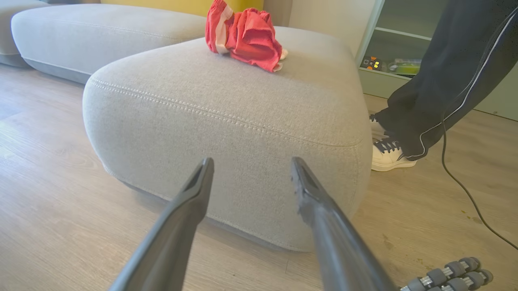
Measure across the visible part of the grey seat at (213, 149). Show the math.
Actual size ≈ 54.5 cm
Opposite edges: (102, 165), (371, 127)
Size in pixels = √((371 − 102)² + (165 − 127)²) = 272 px
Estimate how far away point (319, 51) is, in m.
0.56
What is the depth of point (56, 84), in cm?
102.7
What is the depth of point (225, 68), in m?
0.36
